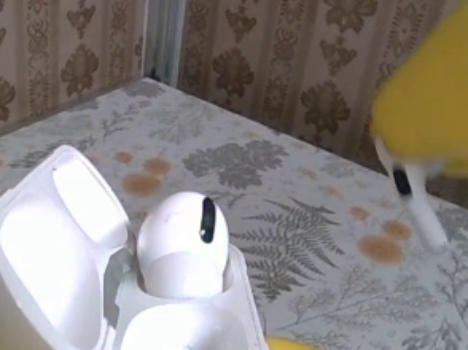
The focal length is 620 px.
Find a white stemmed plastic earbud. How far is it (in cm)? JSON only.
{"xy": [185, 234], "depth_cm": 9.1}
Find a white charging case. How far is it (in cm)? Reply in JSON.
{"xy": [32, 276], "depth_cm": 6.3}
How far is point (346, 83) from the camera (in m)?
0.758
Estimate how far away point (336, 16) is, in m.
0.737
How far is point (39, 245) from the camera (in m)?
0.068
